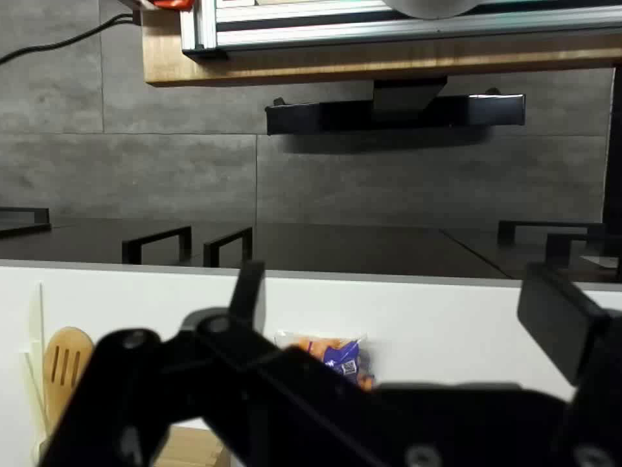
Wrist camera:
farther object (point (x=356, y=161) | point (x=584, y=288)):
Point (x=356, y=161)
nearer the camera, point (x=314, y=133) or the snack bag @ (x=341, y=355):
The snack bag @ (x=341, y=355)
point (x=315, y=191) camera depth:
137 cm
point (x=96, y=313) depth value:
51 cm
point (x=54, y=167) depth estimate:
146 cm
